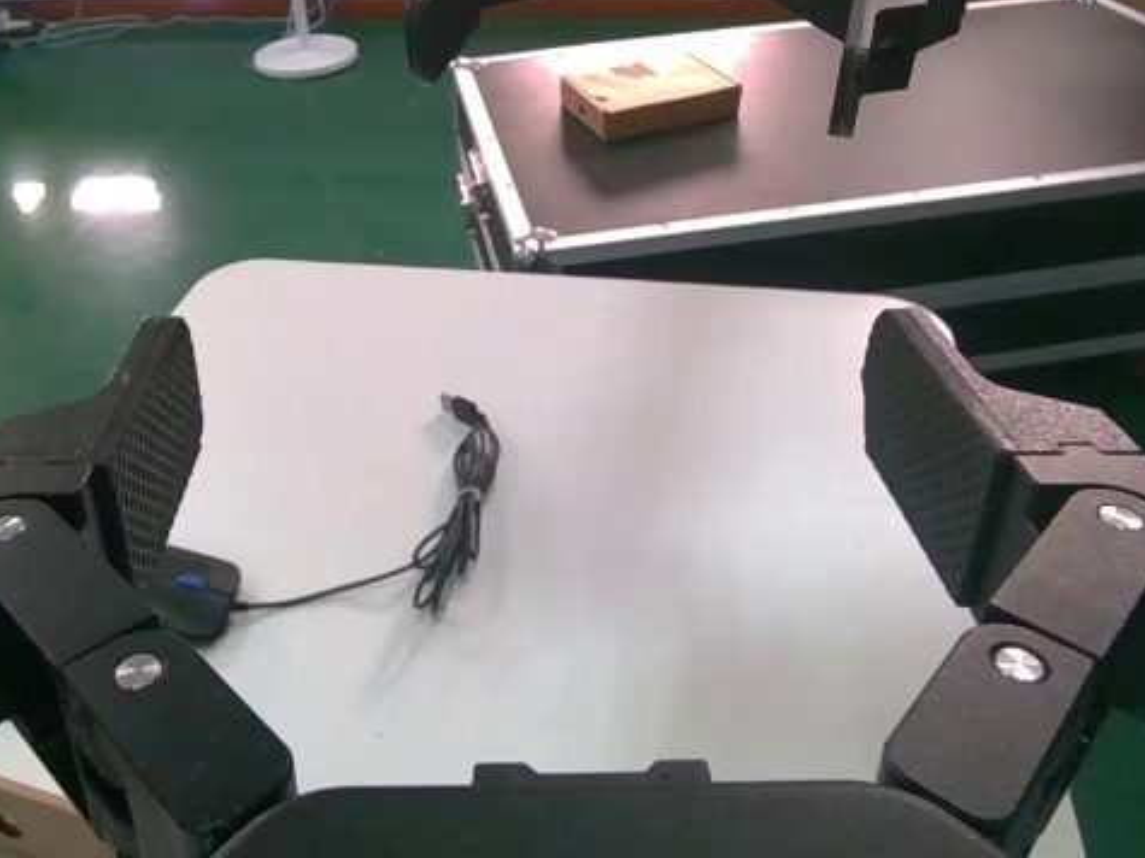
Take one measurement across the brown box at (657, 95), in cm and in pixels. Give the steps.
Actual span ≈ 26.6 cm
Edge pixels: (567, 111), (736, 83)
Span in pixels = √((736 − 567)² + (111 − 83)²) = 171 px
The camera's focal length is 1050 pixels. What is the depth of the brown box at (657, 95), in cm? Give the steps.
Depth = focal length × actual span ÷ span in pixels = 1050 × 26.6 ÷ 171 = 163.3 cm
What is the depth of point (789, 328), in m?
0.791
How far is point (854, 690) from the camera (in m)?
0.523
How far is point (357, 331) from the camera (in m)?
0.801
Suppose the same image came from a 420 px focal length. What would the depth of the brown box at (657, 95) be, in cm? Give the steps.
Depth = focal length × actual span ÷ span in pixels = 420 × 26.6 ÷ 171 = 65.3 cm
